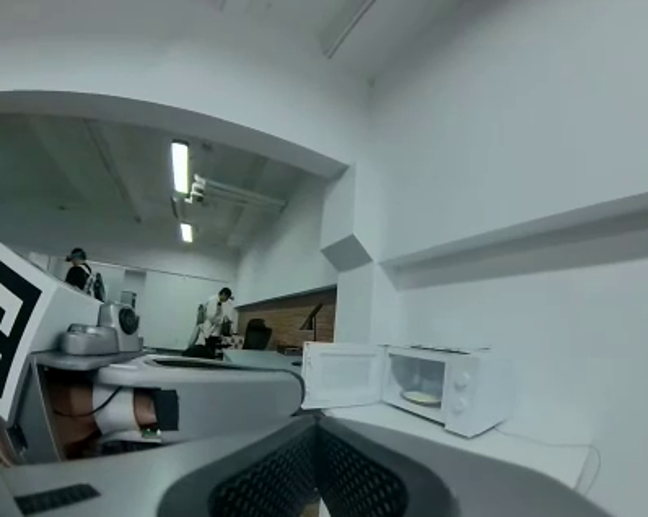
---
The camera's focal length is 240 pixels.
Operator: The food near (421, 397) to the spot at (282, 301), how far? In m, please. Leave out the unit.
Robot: 2.81
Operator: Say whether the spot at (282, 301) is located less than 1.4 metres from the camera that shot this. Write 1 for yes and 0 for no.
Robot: 0
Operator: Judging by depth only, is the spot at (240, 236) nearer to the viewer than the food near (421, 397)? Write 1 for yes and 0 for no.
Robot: 0
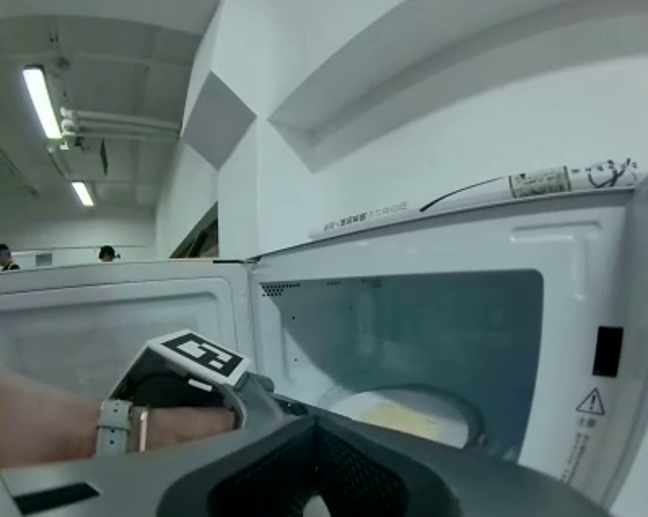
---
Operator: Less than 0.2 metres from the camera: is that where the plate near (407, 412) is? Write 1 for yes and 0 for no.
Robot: 0
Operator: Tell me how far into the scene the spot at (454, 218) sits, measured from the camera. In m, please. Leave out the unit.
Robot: 0.13
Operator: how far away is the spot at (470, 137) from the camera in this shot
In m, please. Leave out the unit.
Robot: 0.42
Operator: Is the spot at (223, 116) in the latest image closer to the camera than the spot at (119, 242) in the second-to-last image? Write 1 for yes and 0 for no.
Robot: 1
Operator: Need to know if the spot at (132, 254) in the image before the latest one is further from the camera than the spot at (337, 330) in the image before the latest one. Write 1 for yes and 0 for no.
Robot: 1
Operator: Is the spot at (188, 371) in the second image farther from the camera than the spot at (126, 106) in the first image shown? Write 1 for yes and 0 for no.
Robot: 0
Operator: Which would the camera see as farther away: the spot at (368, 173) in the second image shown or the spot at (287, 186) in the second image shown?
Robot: spot at (287, 186) in the second image shown
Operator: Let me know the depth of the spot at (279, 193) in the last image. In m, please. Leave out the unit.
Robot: 0.71
